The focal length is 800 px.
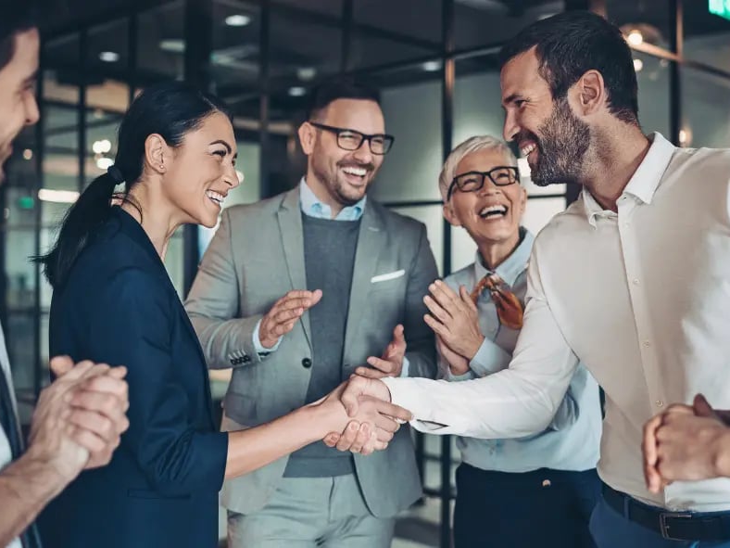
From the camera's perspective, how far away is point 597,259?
1735 mm

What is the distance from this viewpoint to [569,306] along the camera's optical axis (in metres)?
1.79

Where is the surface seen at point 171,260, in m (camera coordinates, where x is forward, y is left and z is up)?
(6.81, 1.61, 0.12)

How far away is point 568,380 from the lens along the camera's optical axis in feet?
6.23

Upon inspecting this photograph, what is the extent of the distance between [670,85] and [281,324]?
2284 mm

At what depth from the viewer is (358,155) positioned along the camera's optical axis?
2.47m

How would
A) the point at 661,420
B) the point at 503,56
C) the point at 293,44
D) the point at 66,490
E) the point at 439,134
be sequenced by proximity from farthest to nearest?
the point at 293,44
the point at 439,134
the point at 503,56
the point at 66,490
the point at 661,420

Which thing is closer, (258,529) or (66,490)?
(66,490)

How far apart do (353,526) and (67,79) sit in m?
4.81

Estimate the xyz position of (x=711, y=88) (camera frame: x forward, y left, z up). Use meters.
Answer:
(4.06, -1.79, 0.96)

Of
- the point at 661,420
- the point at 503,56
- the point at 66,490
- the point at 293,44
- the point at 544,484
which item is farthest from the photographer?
the point at 293,44

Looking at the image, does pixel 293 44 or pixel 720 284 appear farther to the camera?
pixel 293 44

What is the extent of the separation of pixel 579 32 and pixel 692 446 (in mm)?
1092

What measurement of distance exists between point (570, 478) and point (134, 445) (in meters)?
1.29

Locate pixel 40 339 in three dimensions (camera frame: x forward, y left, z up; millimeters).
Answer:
(6278, 2480, -504)

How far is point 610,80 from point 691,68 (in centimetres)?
234

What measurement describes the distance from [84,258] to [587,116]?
1.08m

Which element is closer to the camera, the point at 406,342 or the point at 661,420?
the point at 661,420

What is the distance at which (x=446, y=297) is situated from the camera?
84.6 inches

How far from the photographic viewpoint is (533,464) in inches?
86.3

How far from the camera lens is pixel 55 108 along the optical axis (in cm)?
603

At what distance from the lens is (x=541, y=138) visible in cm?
177

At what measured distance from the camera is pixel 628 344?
65.6 inches
